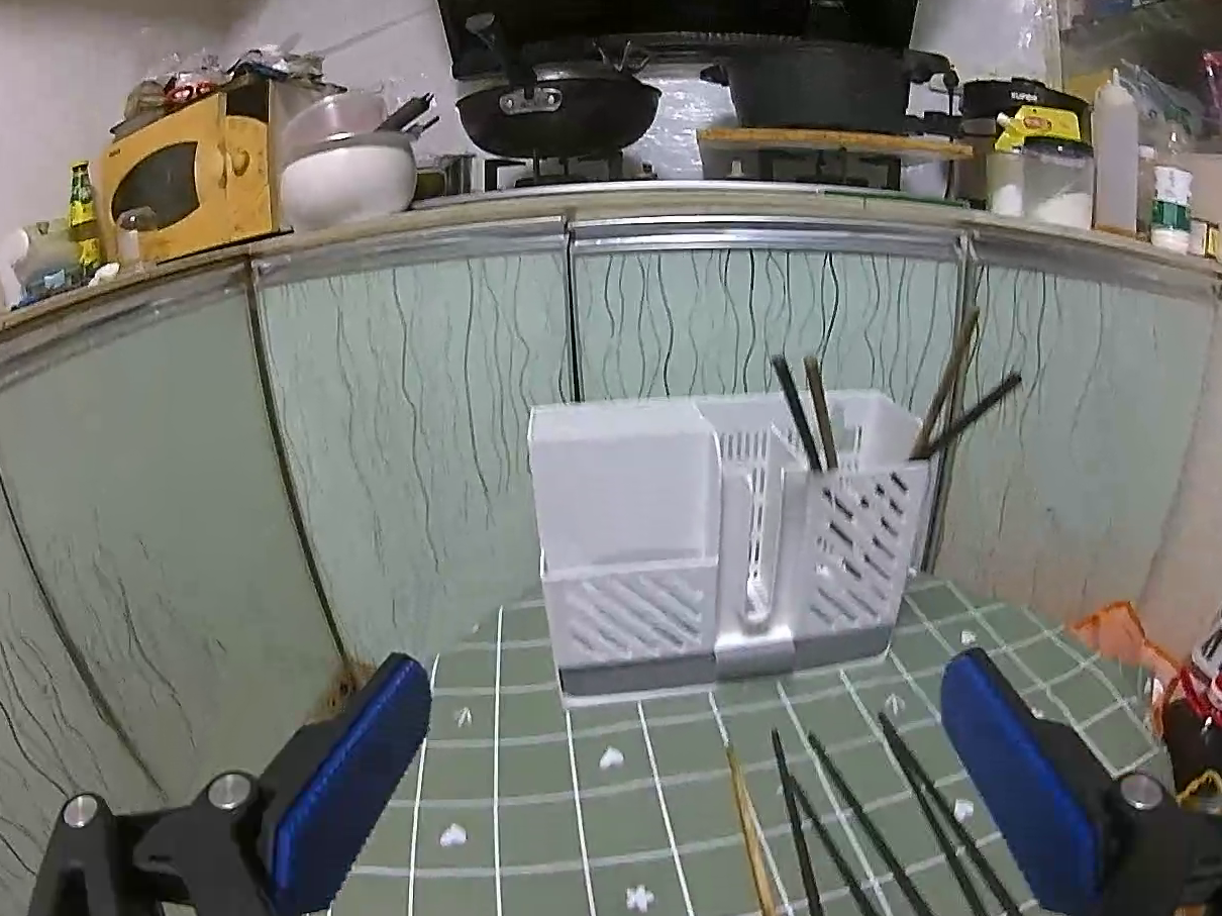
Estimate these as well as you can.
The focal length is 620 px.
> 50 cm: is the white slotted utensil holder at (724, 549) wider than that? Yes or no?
No.
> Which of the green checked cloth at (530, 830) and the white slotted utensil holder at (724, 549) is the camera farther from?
white slotted utensil holder
